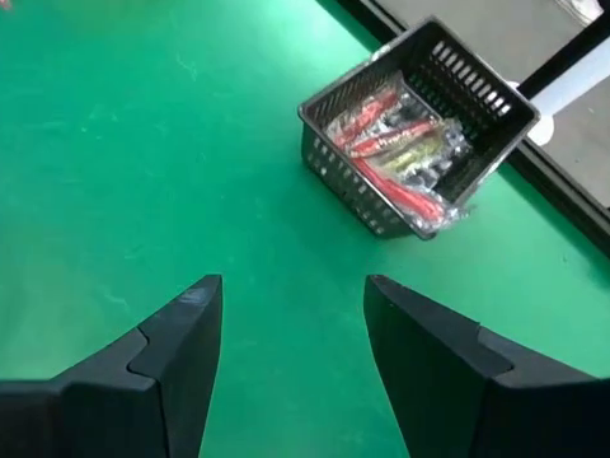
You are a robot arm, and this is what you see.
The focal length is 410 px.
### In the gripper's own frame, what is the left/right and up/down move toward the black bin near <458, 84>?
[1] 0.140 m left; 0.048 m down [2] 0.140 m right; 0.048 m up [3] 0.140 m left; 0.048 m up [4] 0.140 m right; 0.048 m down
[2] 0.140 m right; 0.048 m up

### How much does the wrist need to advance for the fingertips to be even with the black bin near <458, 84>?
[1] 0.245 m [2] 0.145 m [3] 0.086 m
[1] 0.245 m

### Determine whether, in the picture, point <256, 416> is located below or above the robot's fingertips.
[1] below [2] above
[1] below

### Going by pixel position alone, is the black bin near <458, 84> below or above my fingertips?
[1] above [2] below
[1] above

